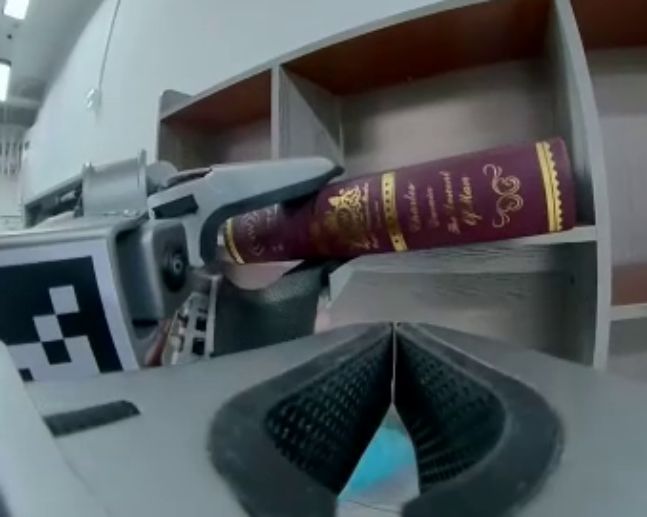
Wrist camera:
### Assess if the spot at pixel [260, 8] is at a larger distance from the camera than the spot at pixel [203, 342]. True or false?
true

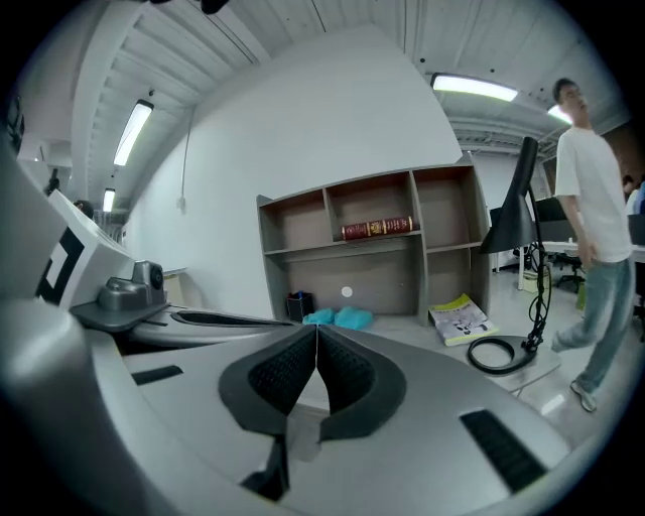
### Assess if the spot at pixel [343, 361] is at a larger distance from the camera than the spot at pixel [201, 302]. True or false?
false

